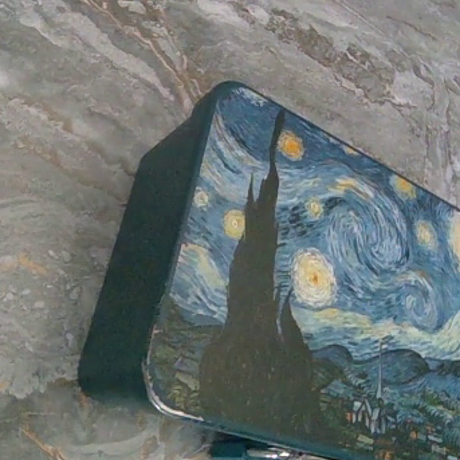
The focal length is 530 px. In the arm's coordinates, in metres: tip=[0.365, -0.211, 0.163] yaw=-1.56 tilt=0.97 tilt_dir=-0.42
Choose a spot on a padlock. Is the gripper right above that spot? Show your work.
Padlock: pixel (247, 451)
Spot straight below the gripper: (25, 401)
Error right in the picture ~ 0.090 m
Error up in the picture ~ -0.019 m
Picture right, in the arm's axes = (cos(yaw), sin(yaw)) = (cos(-1.56), sin(-1.56)) = (0.011, -1.000)
Picture up, in the arm's axes = (-sin(yaw), cos(yaw)) = (1.000, 0.011)
Move = error right * picture right + error up * picture up = 0.090 * (0.011, -1.000) + (-0.019) * (1.000, 0.011) = (-0.018, -0.090) m
Target = tip + move = (0.365, -0.211) + (-0.018, -0.090) = (0.347, -0.301) m
Distance to move = sqrt((-0.018)**2 + (-0.090)**2) = 0.092 m
Lined up (within 0.02 m)? 0.092 >= 0.02, so no
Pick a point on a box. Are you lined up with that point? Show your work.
Box: pixel (323, 284)
Spot straight below the gripper: (25, 401)
Error right in the picture ~ 0.091 m
Error up in the picture ~ 0.043 m
Picture right, in the arm's axes = (cos(yaw), sin(yaw)) = (cos(-1.56), sin(-1.56)) = (0.011, -1.000)
Picture up, in the arm's axes = (-sin(yaw), cos(yaw)) = (1.000, 0.011)
Move = error right * picture right + error up * picture up = 0.091 * (0.011, -1.000) + 0.043 * (1.000, 0.011) = (0.044, -0.091) m
Target = tip + move = (0.365, -0.211) + (0.044, -0.091) = (0.409, -0.302) m
Distance to move = sqrt(0.044**2 + (-0.091)**2) = 0.101 m
Lined up (within 0.02 m)? 0.101 >= 0.02, so no
